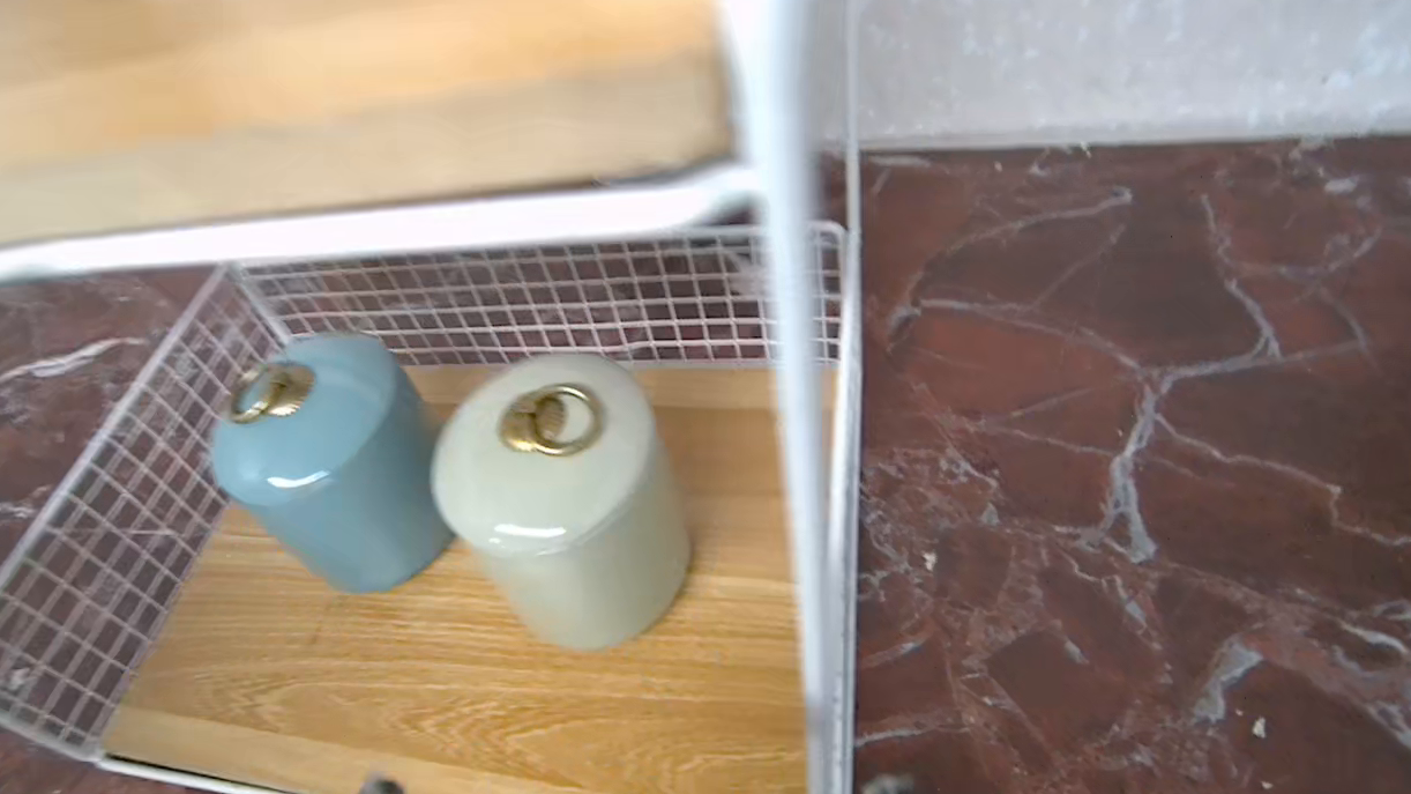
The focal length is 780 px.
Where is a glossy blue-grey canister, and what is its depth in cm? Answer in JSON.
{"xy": [321, 443], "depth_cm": 27.6}
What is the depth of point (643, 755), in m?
0.264
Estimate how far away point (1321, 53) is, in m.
0.387
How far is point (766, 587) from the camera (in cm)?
28.9
